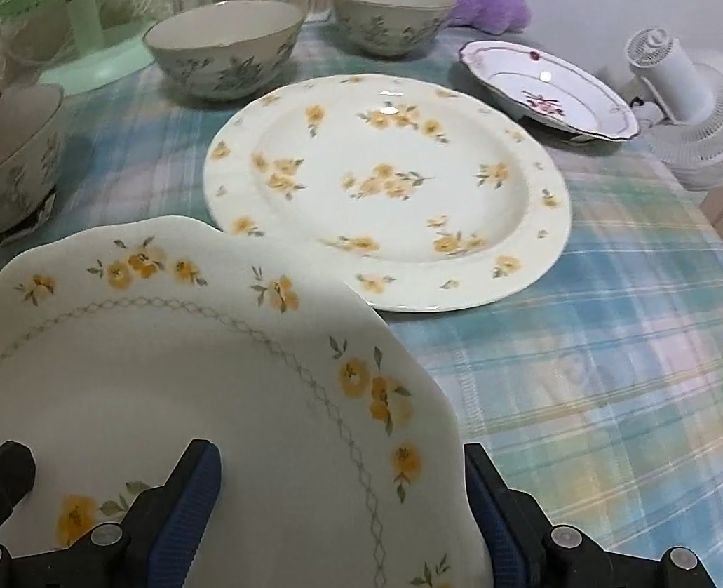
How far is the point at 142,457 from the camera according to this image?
115 millimetres

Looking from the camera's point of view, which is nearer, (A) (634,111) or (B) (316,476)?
(B) (316,476)

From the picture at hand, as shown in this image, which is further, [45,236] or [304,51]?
[304,51]

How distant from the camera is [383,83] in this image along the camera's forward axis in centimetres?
28.3

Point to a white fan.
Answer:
(696, 96)

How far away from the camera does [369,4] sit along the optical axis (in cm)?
30.9

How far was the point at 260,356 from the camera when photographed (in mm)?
126

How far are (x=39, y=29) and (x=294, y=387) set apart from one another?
0.62 meters

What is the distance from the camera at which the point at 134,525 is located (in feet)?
0.23

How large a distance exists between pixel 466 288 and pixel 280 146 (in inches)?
5.71

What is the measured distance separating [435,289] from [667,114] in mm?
659

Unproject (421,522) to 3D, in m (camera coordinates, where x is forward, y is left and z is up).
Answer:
(0.088, -0.015, -0.052)

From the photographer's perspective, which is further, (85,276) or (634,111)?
(634,111)

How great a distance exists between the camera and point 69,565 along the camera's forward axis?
5.4 centimetres

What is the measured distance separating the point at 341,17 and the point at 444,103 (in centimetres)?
15.4

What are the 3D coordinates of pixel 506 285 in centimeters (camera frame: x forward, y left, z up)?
(18.1, -6.3, 0.5)

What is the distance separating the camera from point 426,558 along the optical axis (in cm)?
8.3

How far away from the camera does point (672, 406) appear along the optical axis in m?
0.19
